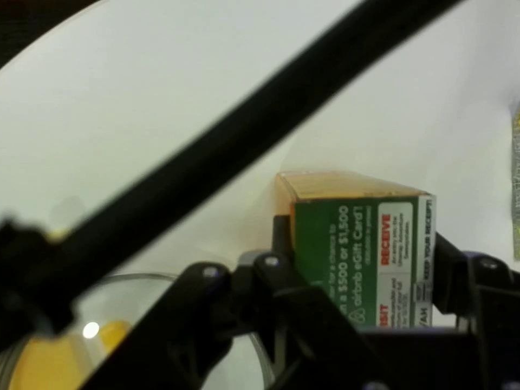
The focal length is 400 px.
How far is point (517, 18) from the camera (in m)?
0.26
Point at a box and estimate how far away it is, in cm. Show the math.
Position in the image: (361, 215)
Edges: (294, 247), (433, 251)
Size in the image = √((433 - 294)² + (251 - 247)²) = 139 px
Physical size ≈ 4.8 cm
Depth = focal length · physical size / size in the image = 400 · 4.8 / 139 = 13.8 cm
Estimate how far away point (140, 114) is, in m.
0.25
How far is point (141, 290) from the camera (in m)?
0.26
